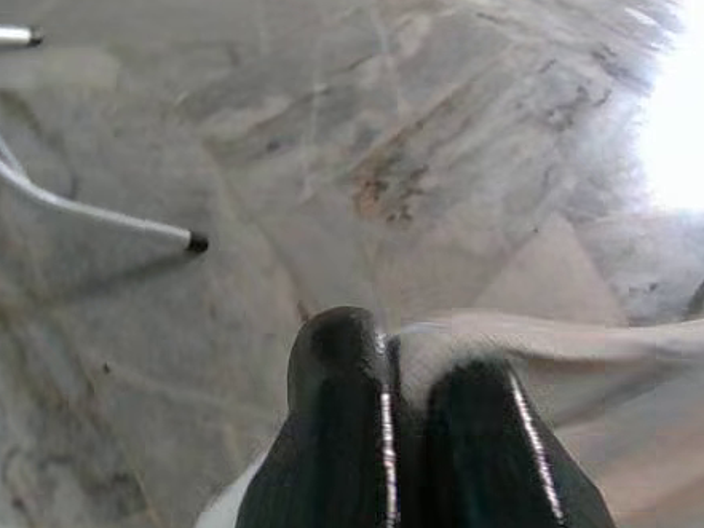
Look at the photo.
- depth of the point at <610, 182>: 1208 mm
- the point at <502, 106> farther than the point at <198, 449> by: 550 mm
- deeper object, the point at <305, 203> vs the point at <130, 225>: the point at <305, 203>
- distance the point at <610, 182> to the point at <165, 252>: 812 mm
